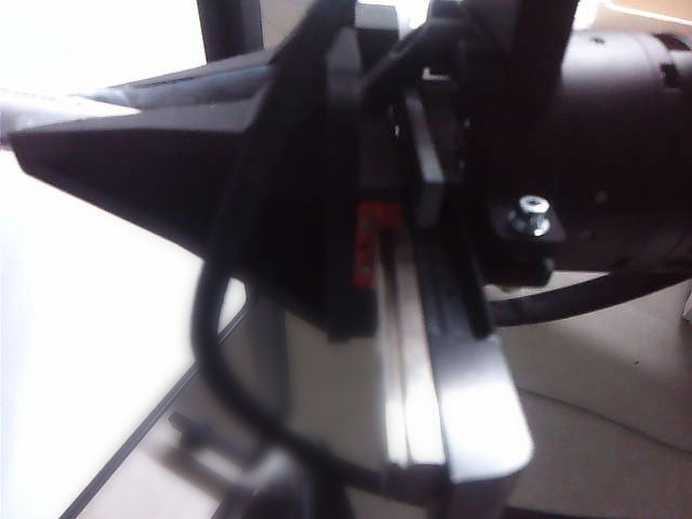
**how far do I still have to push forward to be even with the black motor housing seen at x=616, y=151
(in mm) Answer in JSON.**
{"result_mm": 27}

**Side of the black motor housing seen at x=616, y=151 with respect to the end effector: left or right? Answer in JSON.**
{"result": "right"}

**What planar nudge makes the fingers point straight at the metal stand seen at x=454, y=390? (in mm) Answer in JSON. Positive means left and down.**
{"left_mm": -22, "down_mm": -36}

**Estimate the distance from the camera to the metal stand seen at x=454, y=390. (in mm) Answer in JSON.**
{"result_mm": 60}

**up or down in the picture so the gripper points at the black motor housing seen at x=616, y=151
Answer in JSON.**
{"result": "up"}

